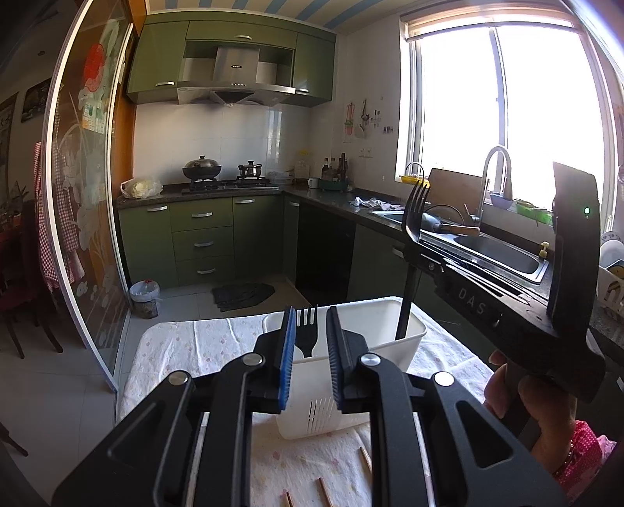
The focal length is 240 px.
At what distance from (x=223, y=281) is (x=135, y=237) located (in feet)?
2.635

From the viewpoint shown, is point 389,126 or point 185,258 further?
point 185,258

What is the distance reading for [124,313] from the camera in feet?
4.120

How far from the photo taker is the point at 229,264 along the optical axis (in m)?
1.840

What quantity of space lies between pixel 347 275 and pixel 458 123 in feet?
3.830

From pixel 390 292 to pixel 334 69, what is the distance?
205.1 cm

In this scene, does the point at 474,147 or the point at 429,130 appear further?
the point at 429,130

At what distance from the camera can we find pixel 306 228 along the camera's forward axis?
156.3 centimetres

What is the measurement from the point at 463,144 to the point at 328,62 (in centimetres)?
145.7

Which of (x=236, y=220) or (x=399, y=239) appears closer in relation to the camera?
(x=399, y=239)

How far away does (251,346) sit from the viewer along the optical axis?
38.2 cm

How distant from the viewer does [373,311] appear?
24.3cm

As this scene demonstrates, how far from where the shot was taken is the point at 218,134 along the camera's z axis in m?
1.888

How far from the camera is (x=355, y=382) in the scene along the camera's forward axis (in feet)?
0.240

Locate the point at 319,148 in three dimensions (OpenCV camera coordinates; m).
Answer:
(0.098, -1.028, 2.159)

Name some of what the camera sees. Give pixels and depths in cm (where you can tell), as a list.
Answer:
- white plastic utensil basket [410,335]
- sink counter [499,254]: 81.9 cm
- glass sliding door [90,195]
- black fork [306,332]: 22.9 cm
- cloth-covered table [203,343]: 37.1 cm

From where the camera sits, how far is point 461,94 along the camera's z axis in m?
1.013

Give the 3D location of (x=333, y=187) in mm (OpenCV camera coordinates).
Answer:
(195, -555, 1912)
